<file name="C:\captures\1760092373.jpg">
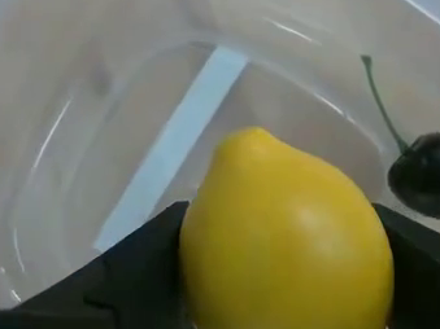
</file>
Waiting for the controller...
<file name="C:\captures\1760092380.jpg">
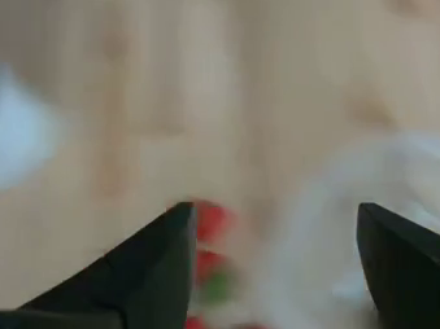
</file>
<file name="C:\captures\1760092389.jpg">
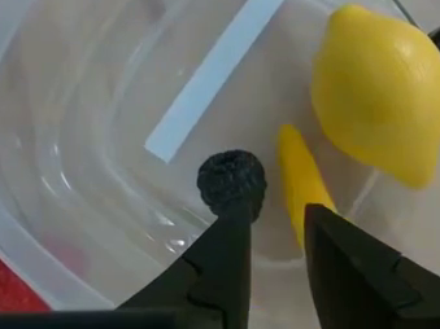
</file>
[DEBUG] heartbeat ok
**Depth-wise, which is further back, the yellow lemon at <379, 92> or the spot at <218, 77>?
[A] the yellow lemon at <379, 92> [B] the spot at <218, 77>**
B

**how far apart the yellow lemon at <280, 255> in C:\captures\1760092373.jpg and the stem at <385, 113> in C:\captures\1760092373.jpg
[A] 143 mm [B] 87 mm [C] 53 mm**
B

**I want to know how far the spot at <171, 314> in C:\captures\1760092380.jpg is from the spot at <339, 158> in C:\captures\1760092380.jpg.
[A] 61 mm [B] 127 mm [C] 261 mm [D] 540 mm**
C

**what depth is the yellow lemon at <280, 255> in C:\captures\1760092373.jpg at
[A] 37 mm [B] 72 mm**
B

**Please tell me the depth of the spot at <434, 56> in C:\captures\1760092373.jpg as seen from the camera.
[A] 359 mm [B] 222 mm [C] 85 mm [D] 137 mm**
D

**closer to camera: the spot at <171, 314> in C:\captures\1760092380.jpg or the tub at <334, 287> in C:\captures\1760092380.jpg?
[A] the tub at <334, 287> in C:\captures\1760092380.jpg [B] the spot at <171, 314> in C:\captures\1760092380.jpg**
B

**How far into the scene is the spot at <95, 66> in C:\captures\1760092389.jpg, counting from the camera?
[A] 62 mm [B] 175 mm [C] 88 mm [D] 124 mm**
B

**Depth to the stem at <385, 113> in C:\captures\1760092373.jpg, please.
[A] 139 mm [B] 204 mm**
A

